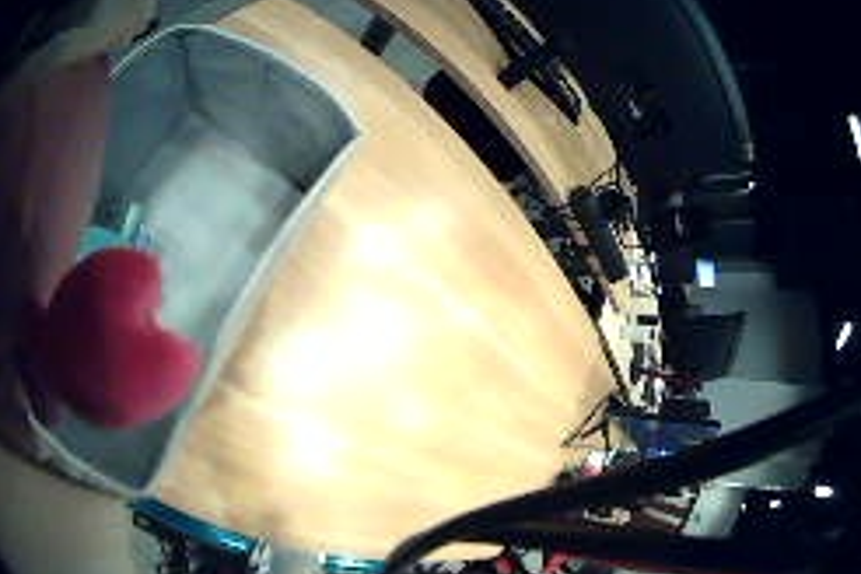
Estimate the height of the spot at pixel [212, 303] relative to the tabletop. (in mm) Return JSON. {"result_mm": 17}
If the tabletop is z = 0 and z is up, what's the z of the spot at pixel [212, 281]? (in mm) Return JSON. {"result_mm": 16}
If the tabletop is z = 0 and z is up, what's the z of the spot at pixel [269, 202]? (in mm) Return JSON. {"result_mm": 16}
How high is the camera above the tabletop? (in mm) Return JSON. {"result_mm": 339}
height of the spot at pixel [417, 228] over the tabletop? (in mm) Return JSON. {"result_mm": 0}
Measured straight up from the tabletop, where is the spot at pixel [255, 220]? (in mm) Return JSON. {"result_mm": 17}
